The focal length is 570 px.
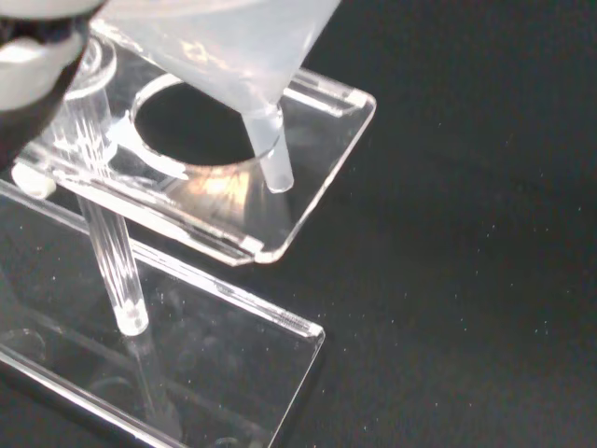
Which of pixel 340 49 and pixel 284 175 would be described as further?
pixel 340 49

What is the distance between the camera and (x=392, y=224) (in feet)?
1.283

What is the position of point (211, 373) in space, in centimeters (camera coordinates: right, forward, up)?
(-4.9, 31.1, -8.1)

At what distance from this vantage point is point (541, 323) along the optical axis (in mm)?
351

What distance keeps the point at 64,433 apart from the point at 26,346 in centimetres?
5.6

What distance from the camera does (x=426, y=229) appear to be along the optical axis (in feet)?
1.283

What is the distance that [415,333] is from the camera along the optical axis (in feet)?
1.112

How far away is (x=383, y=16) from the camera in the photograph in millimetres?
557

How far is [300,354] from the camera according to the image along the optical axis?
323 millimetres

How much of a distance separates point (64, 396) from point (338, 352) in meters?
0.148

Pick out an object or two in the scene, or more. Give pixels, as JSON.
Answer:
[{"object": "transparent funnel stand", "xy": [309, 140]}]

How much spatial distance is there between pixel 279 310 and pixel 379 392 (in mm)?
74

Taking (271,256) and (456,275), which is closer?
(271,256)

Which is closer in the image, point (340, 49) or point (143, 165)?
point (143, 165)

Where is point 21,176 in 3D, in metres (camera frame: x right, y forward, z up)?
(-0.093, 0.193, 0.016)

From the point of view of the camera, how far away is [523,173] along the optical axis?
43.3cm

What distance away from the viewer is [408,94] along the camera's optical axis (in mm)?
484

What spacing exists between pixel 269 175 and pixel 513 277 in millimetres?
258
